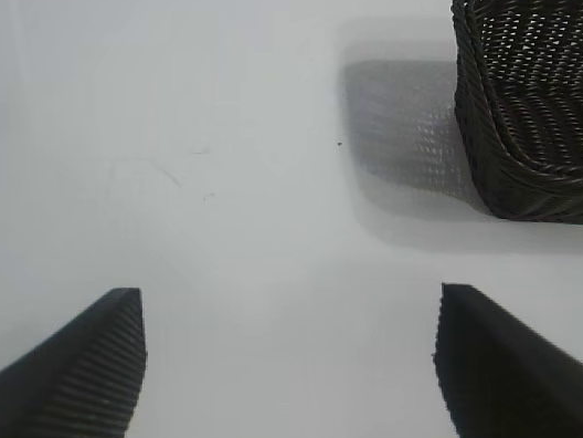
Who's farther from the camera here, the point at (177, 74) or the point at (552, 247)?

point at (177, 74)

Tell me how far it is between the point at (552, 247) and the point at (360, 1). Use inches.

12.7

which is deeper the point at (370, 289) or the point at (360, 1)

point at (360, 1)

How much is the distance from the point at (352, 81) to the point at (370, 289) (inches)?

8.4

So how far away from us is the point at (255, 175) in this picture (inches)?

17.6

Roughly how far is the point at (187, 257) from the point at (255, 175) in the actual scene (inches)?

3.5

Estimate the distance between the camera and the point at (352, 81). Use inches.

20.4

